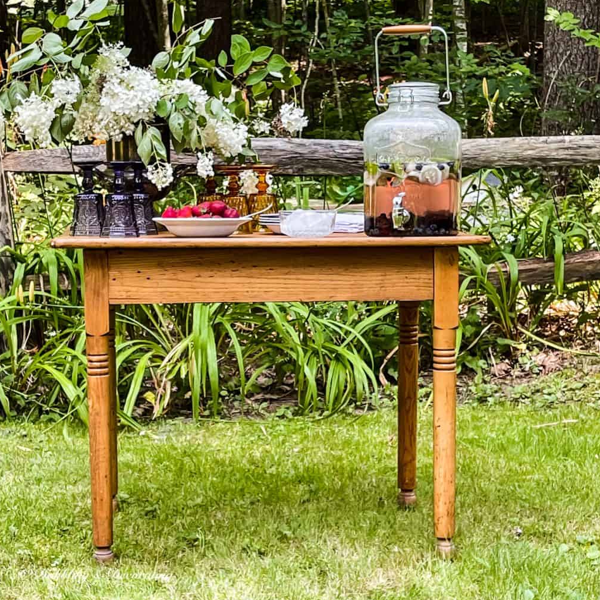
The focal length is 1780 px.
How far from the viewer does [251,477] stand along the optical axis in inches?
252

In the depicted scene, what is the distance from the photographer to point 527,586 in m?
4.50

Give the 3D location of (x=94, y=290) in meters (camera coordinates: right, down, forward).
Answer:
(-0.53, -0.02, 4.62)

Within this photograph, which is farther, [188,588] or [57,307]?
[57,307]

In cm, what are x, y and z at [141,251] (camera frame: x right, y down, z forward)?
(-41, -12, 457)

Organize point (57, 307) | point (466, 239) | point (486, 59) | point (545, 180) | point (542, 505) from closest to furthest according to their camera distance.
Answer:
1. point (466, 239)
2. point (542, 505)
3. point (57, 307)
4. point (545, 180)
5. point (486, 59)

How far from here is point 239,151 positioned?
17.3 feet

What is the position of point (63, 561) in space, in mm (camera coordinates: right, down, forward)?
(-657, 727, 4960)

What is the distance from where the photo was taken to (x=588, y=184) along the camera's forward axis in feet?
34.0

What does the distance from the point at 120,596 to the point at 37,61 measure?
151 cm

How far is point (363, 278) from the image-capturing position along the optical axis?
15.4 ft

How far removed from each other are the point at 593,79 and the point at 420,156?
330 inches

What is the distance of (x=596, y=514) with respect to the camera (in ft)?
18.2

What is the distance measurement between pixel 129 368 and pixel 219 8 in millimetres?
6173

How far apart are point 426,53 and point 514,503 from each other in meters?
10.8

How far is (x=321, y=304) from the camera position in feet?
29.1

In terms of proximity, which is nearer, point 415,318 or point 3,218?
point 415,318

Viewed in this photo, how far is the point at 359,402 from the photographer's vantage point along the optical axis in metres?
8.03

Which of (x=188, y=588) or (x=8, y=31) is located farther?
(x=8, y=31)

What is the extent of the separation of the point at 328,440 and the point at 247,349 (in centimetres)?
112

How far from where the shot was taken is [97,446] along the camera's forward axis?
15.6ft

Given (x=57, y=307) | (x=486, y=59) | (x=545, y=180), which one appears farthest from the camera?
(x=486, y=59)

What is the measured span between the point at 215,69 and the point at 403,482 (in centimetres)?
149
